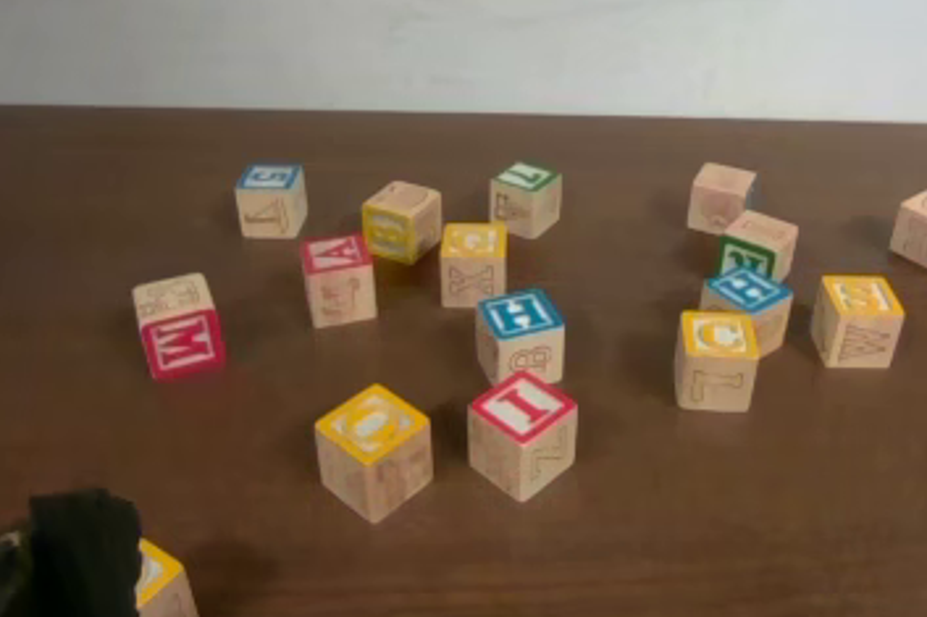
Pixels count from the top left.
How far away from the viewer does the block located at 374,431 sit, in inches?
11.9 inches

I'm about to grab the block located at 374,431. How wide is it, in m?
0.044 metres

